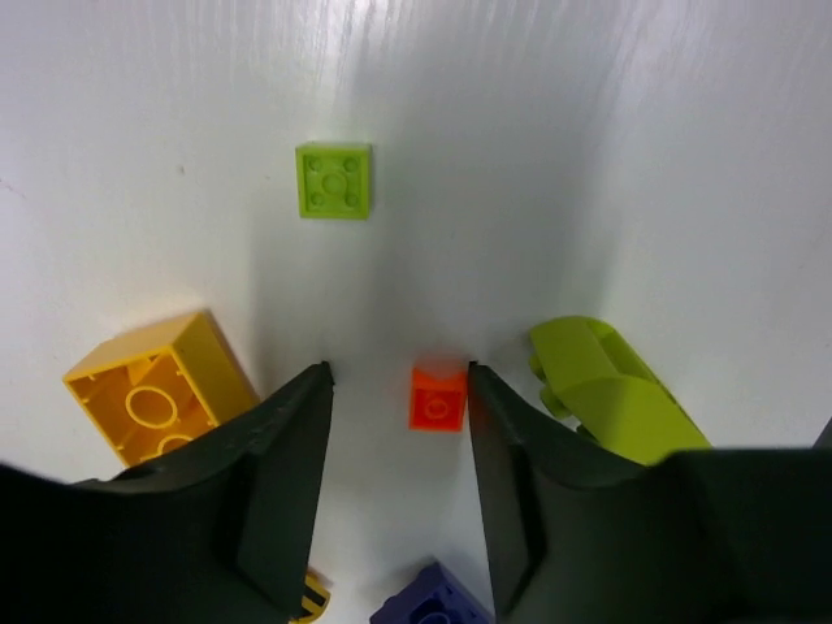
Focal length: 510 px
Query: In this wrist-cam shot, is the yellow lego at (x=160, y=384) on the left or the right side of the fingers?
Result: left
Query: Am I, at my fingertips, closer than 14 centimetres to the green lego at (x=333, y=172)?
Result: yes
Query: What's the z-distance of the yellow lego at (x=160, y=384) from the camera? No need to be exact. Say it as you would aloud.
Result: thirteen centimetres
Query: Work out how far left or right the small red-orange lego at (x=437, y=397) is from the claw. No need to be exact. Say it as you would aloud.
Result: right: one centimetre
